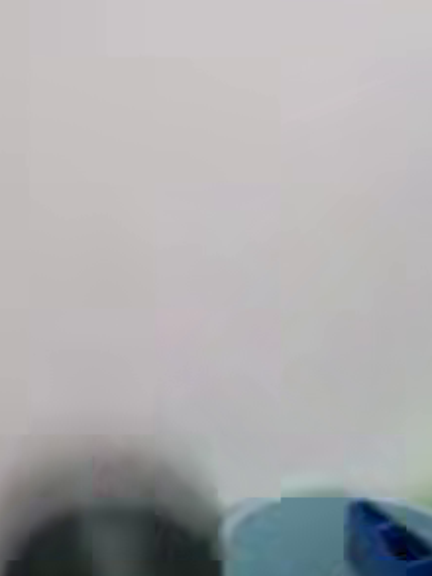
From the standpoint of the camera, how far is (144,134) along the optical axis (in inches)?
10.64

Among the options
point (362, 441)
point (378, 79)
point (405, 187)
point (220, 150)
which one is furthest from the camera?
point (362, 441)

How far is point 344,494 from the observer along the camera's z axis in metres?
0.40

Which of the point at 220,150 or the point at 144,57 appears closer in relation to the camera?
the point at 144,57

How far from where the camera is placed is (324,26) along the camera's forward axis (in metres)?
0.30

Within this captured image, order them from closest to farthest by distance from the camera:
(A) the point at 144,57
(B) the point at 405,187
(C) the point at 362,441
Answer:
(A) the point at 144,57 < (B) the point at 405,187 < (C) the point at 362,441

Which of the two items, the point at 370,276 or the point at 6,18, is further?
the point at 370,276

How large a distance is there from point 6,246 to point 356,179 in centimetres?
15.2

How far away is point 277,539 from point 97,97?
0.23m

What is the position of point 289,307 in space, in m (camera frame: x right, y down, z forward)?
(0.031, 0.009, 0.337)

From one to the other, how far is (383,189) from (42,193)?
15.5 cm

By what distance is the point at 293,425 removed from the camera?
0.36m

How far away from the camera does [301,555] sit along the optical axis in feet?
1.25

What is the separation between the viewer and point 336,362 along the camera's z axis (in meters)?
0.36

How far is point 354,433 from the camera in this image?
39.1cm

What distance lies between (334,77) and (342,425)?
0.17m

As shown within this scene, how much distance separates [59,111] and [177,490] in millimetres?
175

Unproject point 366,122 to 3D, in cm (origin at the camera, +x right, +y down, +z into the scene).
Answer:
(6.0, -6.6, 32.3)

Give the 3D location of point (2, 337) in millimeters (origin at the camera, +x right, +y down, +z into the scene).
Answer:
(-76, 17, 267)

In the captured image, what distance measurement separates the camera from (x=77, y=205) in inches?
10.47

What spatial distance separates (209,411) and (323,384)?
62mm

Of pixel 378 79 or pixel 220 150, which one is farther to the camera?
pixel 378 79

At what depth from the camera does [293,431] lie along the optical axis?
36.6 centimetres
